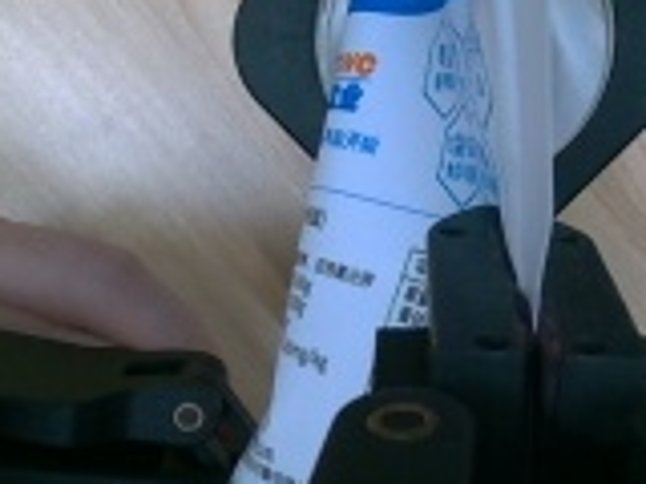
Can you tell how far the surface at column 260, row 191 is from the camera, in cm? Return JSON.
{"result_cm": 25.9}
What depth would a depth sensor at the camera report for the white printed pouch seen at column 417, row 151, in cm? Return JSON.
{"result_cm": 12.1}
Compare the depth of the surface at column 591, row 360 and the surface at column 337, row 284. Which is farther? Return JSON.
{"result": "surface at column 337, row 284"}
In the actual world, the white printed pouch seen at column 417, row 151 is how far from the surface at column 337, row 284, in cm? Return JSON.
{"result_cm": 2.1}
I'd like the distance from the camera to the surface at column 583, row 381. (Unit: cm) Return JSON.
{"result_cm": 7.6}
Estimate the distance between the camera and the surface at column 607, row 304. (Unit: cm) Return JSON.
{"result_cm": 8.5}
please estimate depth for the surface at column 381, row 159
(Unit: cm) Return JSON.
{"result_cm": 12.3}
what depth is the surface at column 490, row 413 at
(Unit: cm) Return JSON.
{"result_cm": 7.9}
